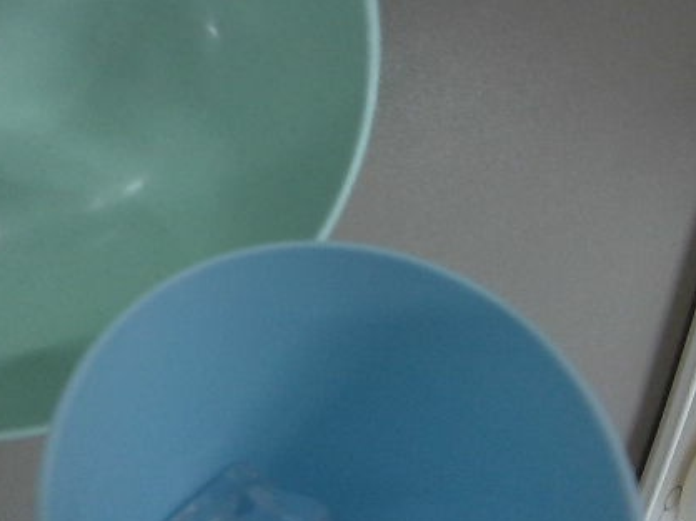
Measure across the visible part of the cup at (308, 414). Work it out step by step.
True size: about 9.5 cm
Endpoints: (57, 414), (601, 414)
Apparent size = 601 - 57 = 544 px
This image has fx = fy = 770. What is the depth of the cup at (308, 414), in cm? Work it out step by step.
Distance from the camera = focal length * true size / apparent size = 770 * 9.5 / 544 = 13.4 cm
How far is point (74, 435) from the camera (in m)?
0.119
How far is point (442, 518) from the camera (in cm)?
14.8
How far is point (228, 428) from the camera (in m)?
0.151
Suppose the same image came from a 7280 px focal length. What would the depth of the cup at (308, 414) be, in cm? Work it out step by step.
Distance from the camera = focal length * true size / apparent size = 7280 * 9.5 / 544 = 127.1 cm
